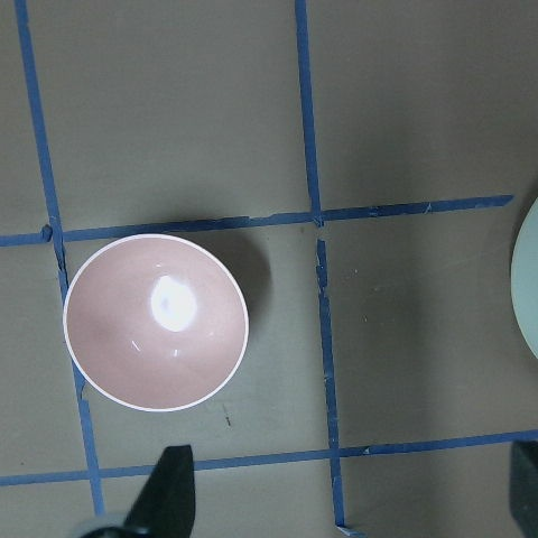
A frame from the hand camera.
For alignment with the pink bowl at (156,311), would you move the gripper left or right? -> left
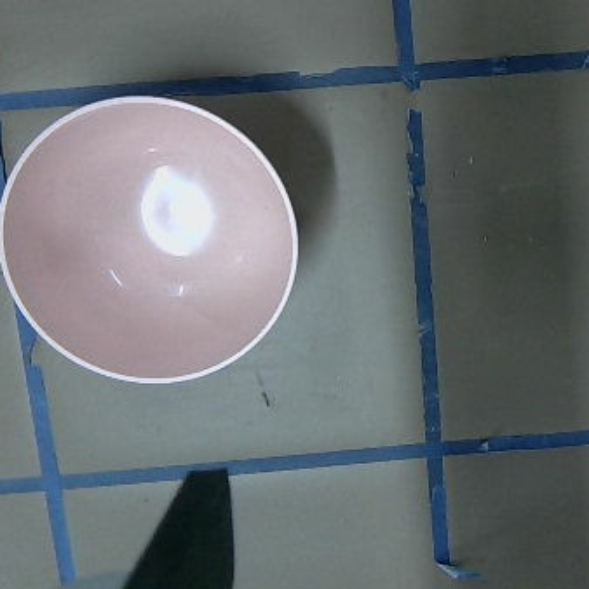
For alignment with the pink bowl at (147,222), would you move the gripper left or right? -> left
